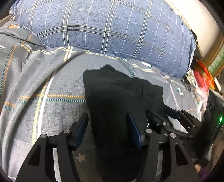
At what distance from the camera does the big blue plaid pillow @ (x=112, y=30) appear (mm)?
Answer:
roughly 261 millimetres
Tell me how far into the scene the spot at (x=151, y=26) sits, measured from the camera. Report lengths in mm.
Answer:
roughly 267 millimetres
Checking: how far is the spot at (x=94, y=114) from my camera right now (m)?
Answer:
roughly 0.107 metres
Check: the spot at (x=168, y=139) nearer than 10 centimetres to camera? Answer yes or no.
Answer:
yes
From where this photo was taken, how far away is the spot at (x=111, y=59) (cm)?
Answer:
roughly 29.1 centimetres
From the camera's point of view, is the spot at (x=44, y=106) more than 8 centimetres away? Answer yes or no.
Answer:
yes
